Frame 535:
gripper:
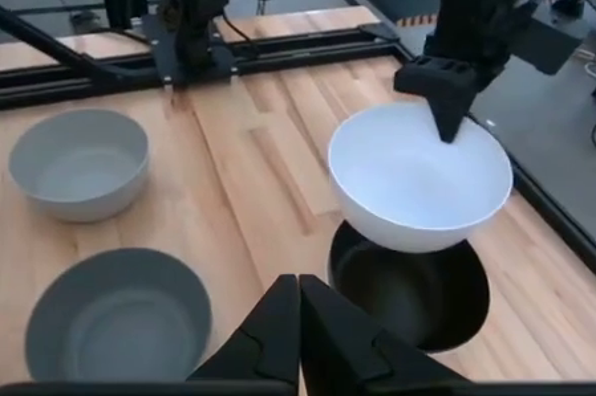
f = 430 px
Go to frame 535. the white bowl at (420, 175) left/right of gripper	right
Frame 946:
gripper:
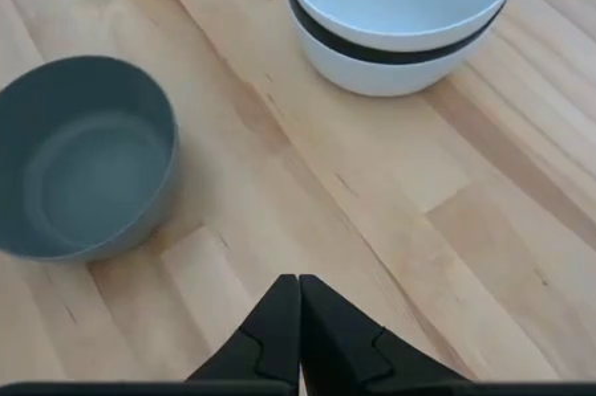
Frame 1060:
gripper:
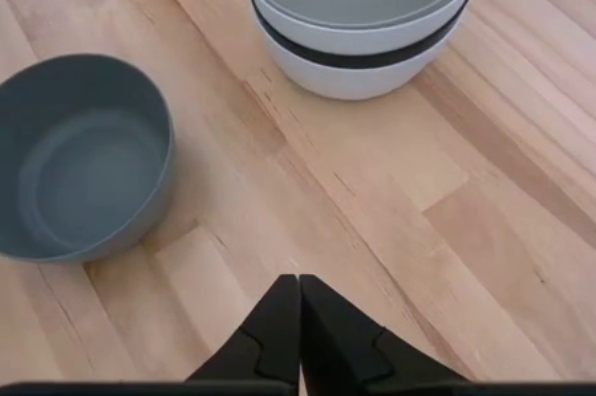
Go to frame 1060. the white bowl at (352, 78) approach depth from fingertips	22.5 cm
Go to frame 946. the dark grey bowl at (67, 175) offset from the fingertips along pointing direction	24.8 cm
